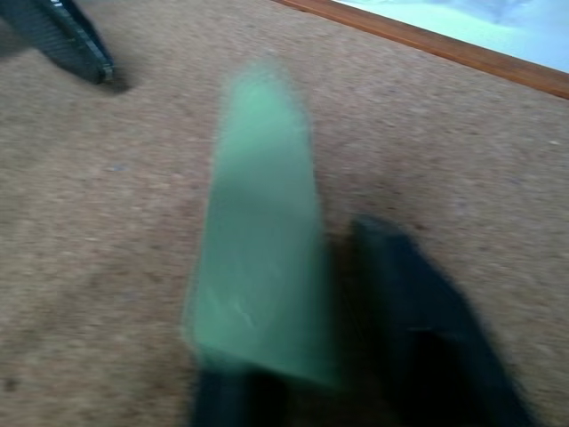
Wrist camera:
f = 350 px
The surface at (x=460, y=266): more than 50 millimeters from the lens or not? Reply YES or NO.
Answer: YES
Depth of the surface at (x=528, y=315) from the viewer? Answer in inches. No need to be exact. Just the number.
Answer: 4
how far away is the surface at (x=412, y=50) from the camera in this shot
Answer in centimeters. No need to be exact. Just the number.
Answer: 18
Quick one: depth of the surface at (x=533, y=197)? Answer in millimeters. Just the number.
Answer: 116
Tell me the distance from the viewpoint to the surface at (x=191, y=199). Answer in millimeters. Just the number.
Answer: 115
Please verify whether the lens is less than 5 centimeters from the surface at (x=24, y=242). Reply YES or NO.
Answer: NO
